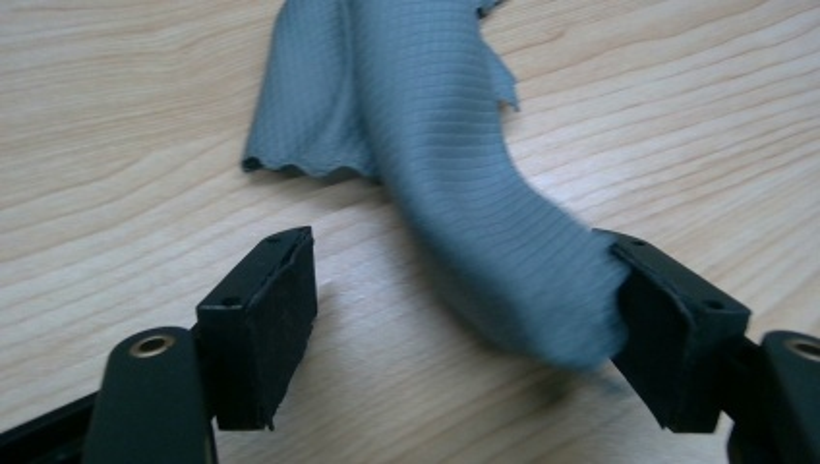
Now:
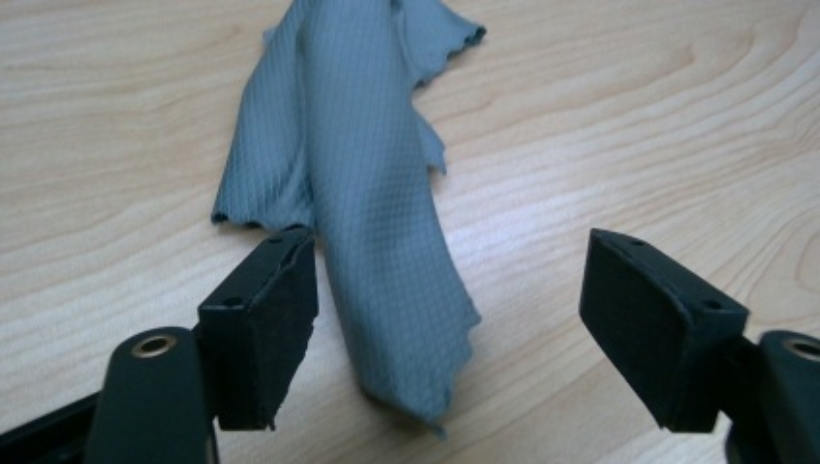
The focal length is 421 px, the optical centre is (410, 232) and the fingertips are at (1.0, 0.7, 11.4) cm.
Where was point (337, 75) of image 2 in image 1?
out of view
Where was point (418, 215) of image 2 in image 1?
[490, 156]
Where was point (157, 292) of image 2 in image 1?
[180, 251]
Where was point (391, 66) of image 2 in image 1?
out of view
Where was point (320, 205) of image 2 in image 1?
[372, 143]
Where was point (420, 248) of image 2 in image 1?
[496, 190]
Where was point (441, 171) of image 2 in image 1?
[514, 108]
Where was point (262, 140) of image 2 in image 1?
[298, 72]
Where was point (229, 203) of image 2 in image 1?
[262, 146]
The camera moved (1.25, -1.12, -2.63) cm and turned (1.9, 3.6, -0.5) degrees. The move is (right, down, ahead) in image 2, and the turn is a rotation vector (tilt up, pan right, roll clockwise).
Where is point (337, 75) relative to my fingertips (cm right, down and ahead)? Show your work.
Match in image 1: out of view, so can't triangulate
Depth by eye ≈ 15.3 cm
Right of the camera = (x − centre x) × depth / focal length = (337 − 410) × 15.3 / 421 = -2.7 cm
Down from the camera = (y − centre y) × depth / focal length = (75 − 232) × 15.3 / 421 = -5.7 cm
Offset = (right, down, depth) − fingertips = (-2.7, -5.7, 15.3) − (1.0, 0.7, 11.4) = (-3.7, -6.4, 3.9) cm
Would the fingertips close on that exact spot? no
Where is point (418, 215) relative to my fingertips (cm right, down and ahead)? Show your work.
Match in image 1: (490, 156)
Lens distortion: small
With the camera's turn undone = (490, 156) rotated by (-1.9, -3.6, 0.5) degrees = (463, 172)
Shift in x = 463 − 418 = 45 px
Pixels from centre = 463 − 410 = 53 px
Depth = (focal length × move right − pixels from centre × move ahead) / shift = (421 × 1.25 − 53 × (-2.63)) / 45 = (526.25 − (-139.39)) / 45 = 665.64 / 45 = 14.8 cm
Right of the camera = (x − centre x) × depth / focal length = (418 − 410) × 14.8 / 421 = 0.3 cm
Down from the camera = (y − centre y) × depth / focal length = (215 − 232) × 14.8 / 421 = -0.6 cm
Offset = (right, down, depth) − fingertips = (0.3, -0.6, 14.8) − (1.0, 0.7, 11.4) = (-0.7, -1.3, 3.4) cm
Would the fingertips close on that exact spot? no
